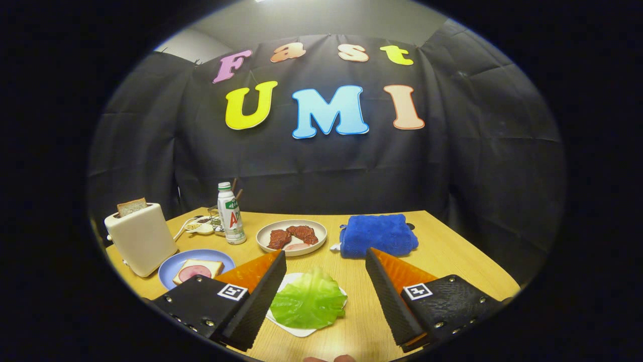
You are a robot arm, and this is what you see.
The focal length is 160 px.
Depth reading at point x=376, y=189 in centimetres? Its depth is about 75.9 cm.
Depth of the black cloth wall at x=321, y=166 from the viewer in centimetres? Approximately 76.5 cm.
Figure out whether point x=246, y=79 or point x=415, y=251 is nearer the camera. It's point x=415, y=251.
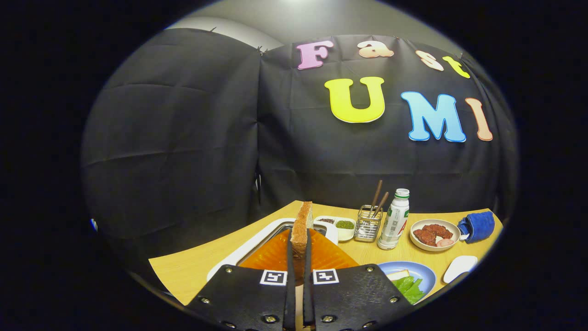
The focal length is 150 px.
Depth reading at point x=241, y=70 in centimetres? Its depth is about 72.5 cm.
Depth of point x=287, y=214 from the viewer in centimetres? Approximately 65.1 cm.
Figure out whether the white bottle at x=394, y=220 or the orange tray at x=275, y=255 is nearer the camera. It's the orange tray.
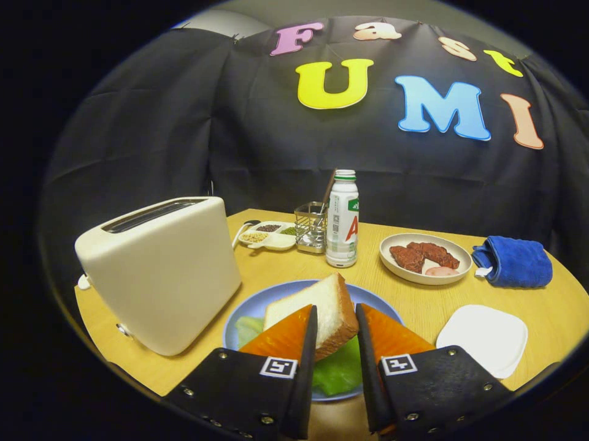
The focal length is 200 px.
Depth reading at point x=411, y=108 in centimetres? Its depth is about 53.3 cm.
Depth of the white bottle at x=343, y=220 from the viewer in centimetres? Approximately 36.1 cm.
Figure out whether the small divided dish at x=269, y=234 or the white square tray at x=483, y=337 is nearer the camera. It's the white square tray.
